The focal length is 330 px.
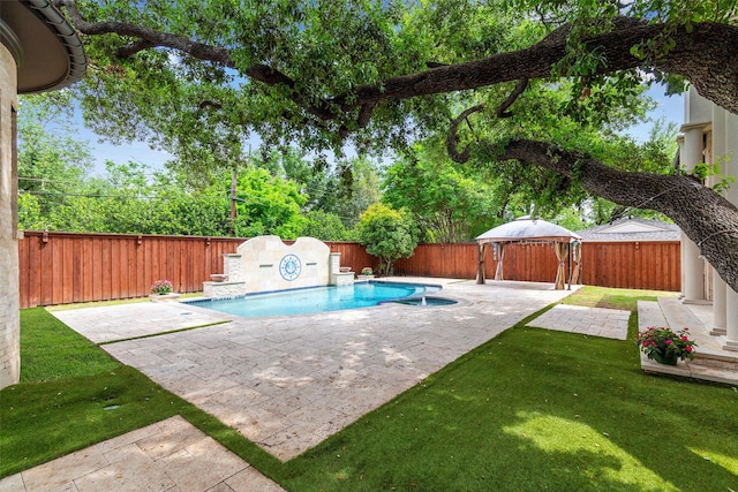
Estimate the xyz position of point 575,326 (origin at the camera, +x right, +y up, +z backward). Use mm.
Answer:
(3667, -1430, -5793)

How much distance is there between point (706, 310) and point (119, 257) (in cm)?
1357

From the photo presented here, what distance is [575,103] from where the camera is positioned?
108 inches

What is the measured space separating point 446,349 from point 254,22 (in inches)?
186

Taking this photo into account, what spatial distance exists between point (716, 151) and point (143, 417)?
7.35 meters

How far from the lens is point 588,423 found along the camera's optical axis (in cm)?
259

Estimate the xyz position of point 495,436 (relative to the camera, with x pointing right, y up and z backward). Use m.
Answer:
(0.93, -1.40, -2.41)

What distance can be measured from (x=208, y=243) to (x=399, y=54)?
894 cm

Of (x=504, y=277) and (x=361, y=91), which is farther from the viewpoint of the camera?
(x=504, y=277)

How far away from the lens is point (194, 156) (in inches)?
303

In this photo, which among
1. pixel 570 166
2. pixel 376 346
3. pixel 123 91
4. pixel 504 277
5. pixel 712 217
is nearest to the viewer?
pixel 712 217

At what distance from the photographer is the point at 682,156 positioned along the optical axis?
5.88 m

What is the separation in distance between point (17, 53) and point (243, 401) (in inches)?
160

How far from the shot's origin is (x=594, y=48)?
2.40 metres

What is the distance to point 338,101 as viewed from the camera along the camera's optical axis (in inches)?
157

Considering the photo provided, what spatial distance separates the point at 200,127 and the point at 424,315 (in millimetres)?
5904

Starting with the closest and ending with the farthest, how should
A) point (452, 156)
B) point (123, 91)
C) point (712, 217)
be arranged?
point (712, 217)
point (452, 156)
point (123, 91)

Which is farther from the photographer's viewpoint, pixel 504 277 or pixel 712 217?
pixel 504 277

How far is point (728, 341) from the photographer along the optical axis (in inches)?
149

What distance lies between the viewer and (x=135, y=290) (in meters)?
9.45

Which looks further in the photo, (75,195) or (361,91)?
(75,195)

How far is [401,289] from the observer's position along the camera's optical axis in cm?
1317

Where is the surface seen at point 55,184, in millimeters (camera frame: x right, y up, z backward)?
(-16274, 3177, -17000)
